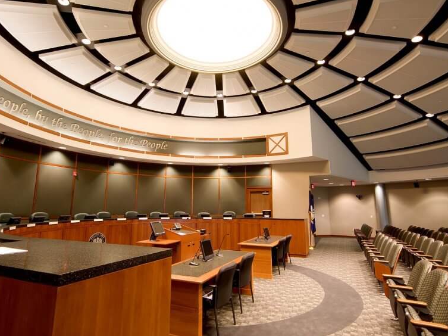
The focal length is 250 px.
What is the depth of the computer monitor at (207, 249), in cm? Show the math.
Edges: (204, 239), (208, 260)
Actual span ≈ 36.2 cm
Apparent span = √((208 - 204)² + (260 - 239)²) = 21 px
Distance = focal length × actual span / apparent span = 250 × 36.2 / 21 = 431.0 cm
